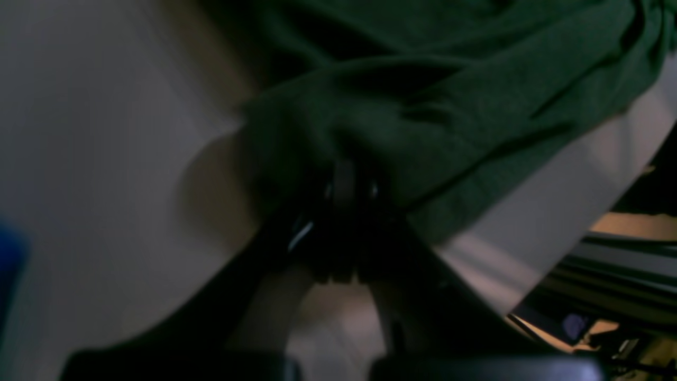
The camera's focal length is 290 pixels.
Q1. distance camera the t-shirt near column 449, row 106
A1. about 5.4 inches

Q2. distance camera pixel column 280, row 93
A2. about 4.5 inches

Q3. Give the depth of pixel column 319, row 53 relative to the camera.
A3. about 4.9 inches

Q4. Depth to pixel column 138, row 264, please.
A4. about 4.4 inches

